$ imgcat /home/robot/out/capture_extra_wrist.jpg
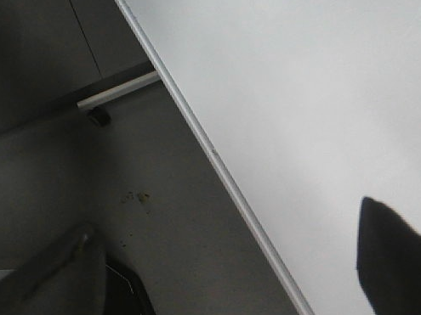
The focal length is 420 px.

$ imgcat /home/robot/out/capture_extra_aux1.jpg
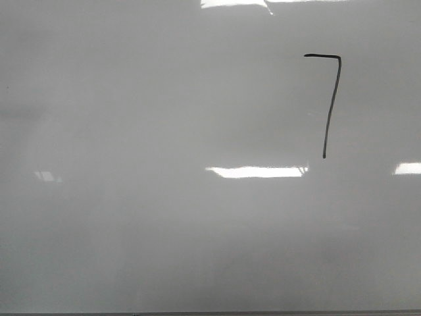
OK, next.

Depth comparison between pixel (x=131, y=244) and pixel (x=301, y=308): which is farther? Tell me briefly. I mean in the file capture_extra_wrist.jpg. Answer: Farther: pixel (x=131, y=244)
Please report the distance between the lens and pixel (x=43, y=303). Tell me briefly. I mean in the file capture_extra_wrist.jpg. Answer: The camera is 8.3 centimetres from pixel (x=43, y=303).
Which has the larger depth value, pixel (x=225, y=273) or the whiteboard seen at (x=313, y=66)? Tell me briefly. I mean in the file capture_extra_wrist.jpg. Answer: It's pixel (x=225, y=273).
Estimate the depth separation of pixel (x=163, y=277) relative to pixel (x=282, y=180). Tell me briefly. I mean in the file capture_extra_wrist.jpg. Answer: Something like 66.2 centimetres.
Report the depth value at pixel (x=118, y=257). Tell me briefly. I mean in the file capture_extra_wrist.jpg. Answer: Pixel (x=118, y=257) sits about 111.4 centimetres away.
